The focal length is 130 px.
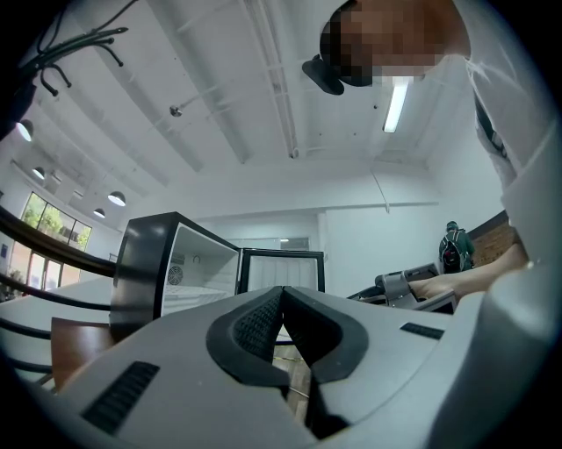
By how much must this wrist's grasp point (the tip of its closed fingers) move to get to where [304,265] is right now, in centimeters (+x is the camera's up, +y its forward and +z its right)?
(-19.4, 66.8, 12.7)

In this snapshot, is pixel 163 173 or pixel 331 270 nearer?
pixel 331 270

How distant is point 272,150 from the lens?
301.7 cm

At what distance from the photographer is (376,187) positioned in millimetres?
2535

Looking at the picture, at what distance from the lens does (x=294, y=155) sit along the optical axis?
118.43 inches

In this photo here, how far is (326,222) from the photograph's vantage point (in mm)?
2544

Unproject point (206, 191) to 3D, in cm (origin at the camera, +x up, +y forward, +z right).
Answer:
(85.6, 311.3, -194.0)

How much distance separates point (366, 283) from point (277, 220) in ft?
7.622

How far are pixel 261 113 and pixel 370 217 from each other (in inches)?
120.01

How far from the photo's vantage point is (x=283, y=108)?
79.09 inches

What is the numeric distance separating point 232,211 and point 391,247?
3.405m

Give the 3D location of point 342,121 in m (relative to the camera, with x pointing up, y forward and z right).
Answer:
(2.163, 2.220, 1.254)

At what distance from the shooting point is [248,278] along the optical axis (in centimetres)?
72.2

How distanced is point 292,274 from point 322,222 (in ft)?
6.874

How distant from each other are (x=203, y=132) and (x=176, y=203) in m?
2.035

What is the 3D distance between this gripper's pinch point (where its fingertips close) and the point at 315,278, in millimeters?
717

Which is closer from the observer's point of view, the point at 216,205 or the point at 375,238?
the point at 375,238

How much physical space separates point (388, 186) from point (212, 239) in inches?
138.25

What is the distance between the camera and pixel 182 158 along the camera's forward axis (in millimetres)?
2749

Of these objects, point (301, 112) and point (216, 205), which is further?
point (216, 205)

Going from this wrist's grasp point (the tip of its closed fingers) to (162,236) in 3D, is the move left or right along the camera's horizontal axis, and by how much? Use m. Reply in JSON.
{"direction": "left", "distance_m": 0.446}

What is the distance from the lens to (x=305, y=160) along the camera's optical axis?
3020mm

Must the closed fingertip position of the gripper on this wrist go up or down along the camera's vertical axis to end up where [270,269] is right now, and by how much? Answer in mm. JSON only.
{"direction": "down", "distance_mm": 213}

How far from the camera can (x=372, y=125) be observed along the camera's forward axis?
84.67 inches

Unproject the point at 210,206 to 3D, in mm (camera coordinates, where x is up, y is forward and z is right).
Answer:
(438, 2960, -1726)
